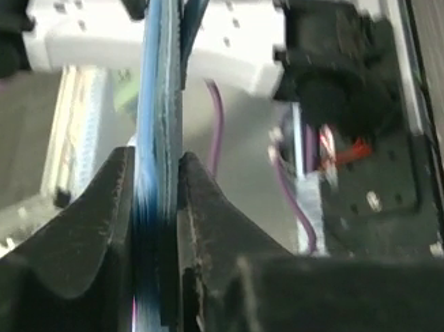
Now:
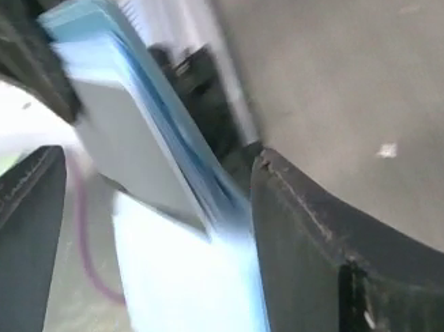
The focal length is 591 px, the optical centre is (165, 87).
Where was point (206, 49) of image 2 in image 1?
[387, 17]
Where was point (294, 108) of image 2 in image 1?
out of view
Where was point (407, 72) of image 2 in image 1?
out of view
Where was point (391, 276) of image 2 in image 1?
on the gripper
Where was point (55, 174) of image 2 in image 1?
on the gripper
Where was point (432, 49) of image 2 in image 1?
out of view
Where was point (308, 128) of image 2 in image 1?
out of view
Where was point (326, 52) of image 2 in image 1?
out of view
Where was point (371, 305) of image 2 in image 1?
on the gripper
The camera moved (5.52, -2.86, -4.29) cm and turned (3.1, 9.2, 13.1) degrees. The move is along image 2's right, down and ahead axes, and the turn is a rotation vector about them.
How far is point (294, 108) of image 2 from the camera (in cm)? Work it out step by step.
Match in image 1: out of view, so can't triangulate
Depth by eye ~ 54.4 cm
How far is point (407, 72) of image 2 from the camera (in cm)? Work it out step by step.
Match in image 1: out of view, so can't triangulate
Depth by eye ~ 47.7 cm
